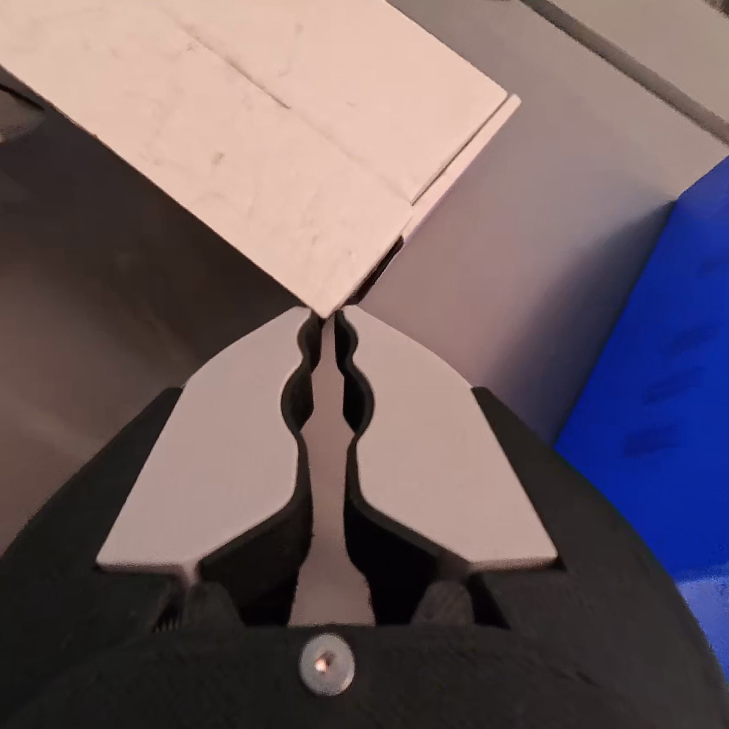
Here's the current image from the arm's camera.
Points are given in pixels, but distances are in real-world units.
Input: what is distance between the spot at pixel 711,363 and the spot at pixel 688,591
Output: 11.8 centimetres.
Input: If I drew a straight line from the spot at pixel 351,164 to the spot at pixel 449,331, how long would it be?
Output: 10.0 centimetres.
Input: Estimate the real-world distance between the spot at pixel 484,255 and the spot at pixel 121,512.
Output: 21.1 centimetres.
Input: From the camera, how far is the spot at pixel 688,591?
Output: 21.4 centimetres.
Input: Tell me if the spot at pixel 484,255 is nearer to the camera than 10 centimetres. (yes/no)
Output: No.
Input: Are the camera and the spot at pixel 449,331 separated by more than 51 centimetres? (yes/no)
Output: No.
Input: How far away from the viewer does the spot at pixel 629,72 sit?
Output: 34.2 centimetres.
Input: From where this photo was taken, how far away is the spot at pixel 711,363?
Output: 15.2 centimetres.
